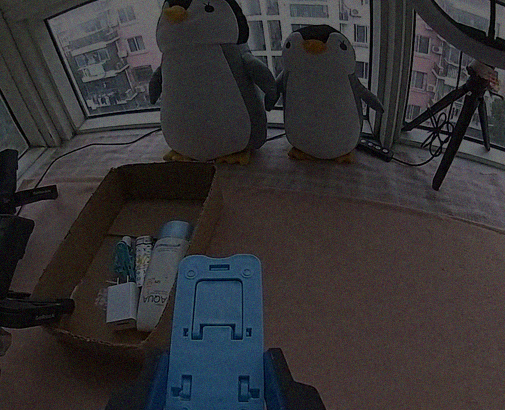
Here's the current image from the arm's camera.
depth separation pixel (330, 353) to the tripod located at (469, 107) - 11.5 cm.
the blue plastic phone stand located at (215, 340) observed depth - 11.2 cm.
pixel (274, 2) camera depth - 48.6 cm.
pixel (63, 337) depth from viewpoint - 28.3 cm.
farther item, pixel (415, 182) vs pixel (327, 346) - Pixel (415, 182).
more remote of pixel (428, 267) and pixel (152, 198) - Pixel (152, 198).
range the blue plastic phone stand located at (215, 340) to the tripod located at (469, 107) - 51.0 cm.
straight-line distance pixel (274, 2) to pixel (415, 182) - 37.3 cm.
